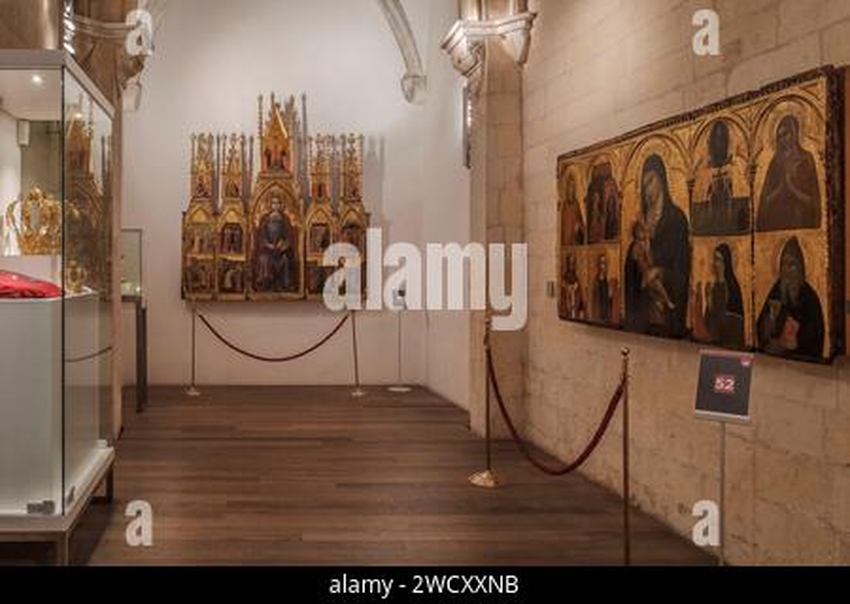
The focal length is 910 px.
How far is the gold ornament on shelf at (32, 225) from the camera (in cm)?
477.1
